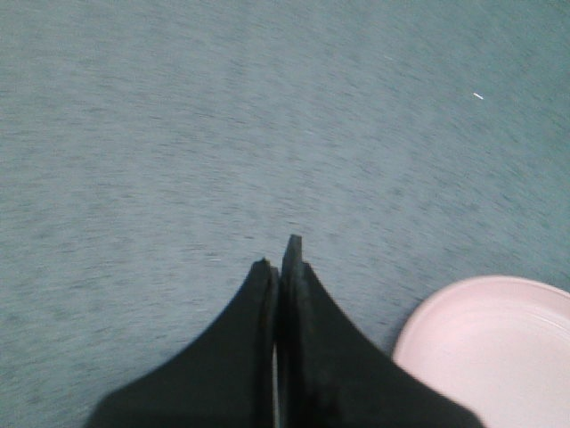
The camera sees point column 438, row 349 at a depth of 11.6 in.
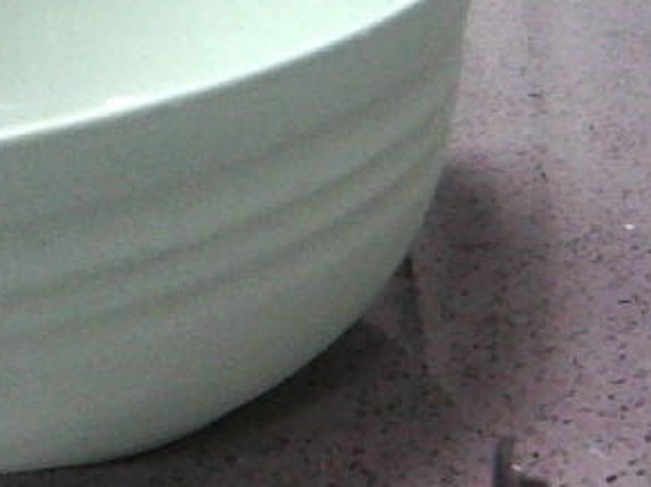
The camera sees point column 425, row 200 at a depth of 9.0 in.
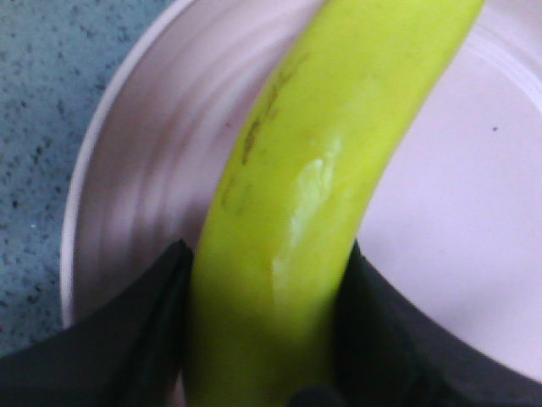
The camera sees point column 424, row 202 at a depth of 5.6 in.
